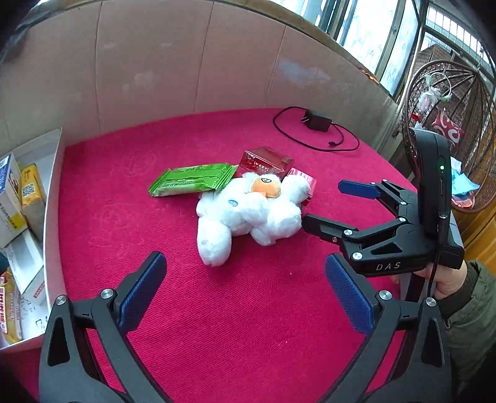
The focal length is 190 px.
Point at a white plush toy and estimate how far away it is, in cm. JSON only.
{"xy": [255, 205], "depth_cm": 15.1}
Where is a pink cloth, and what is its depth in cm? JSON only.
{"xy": [259, 328], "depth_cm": 13.3}
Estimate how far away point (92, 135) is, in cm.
24.6
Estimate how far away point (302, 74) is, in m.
0.45
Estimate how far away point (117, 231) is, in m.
0.16
